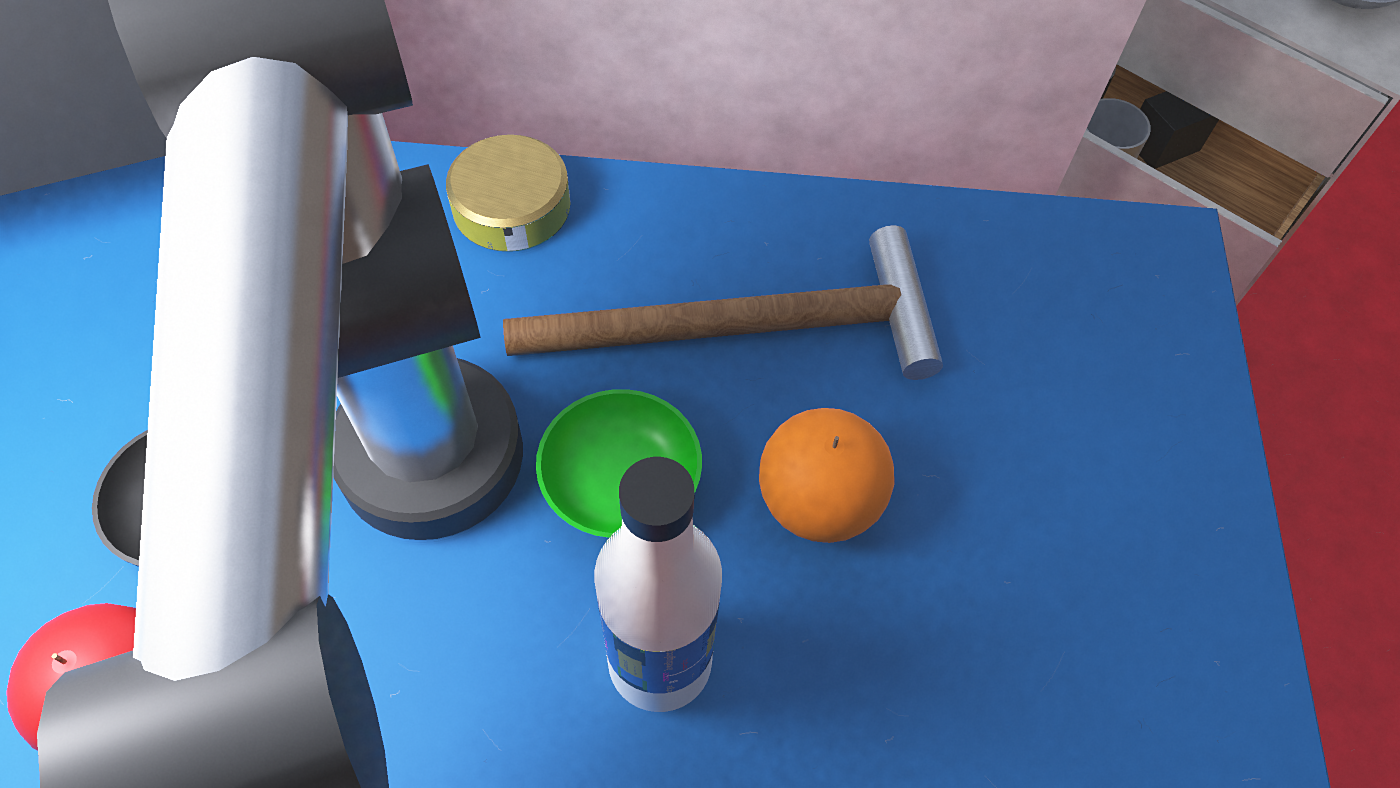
The bottle at [658, 590] is at a depth of 477 mm.
Between the hammer at [757, 315] and the bottle at [658, 590], the distance is 290 mm.
Looking through the camera, the bowl at [604, 452] is about 694 mm away.
